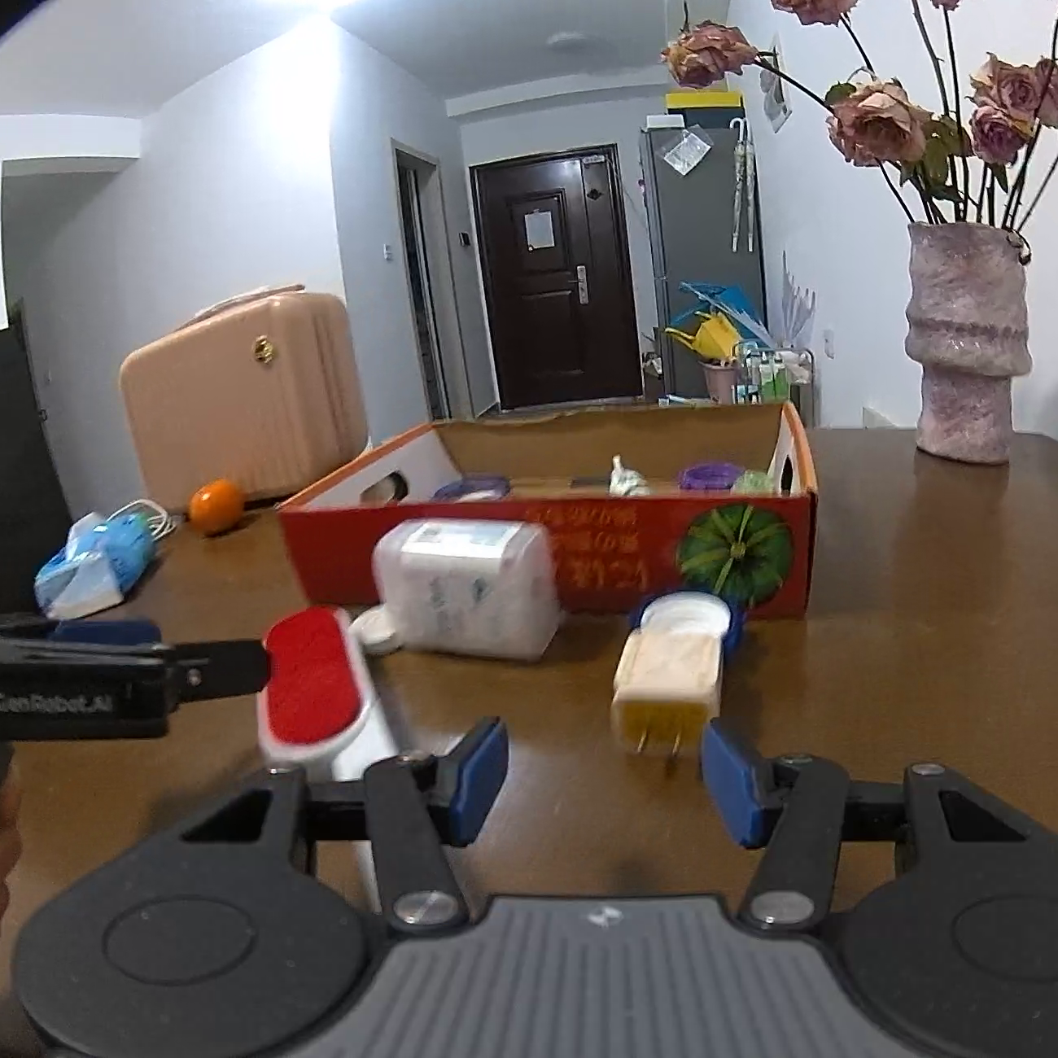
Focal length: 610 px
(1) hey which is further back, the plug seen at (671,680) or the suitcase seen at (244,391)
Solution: suitcase
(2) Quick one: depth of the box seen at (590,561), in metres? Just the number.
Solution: 0.321
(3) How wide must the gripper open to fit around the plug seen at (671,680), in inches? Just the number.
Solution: 1.6
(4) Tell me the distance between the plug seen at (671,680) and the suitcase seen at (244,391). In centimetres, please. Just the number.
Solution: 60.2
